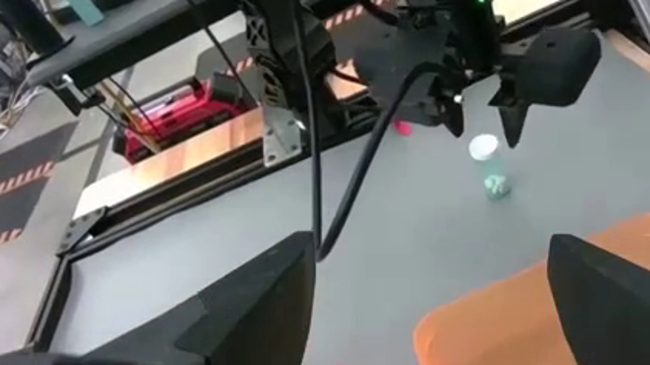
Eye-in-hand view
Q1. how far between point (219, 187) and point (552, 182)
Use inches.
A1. 15.6 in.

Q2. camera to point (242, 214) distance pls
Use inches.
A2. 23.3 in.

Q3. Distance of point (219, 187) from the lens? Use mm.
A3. 642 mm.

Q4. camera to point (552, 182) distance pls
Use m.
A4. 0.429 m.

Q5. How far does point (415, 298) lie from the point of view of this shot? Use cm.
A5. 41.8 cm.

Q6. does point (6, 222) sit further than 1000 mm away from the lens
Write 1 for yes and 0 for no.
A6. 1

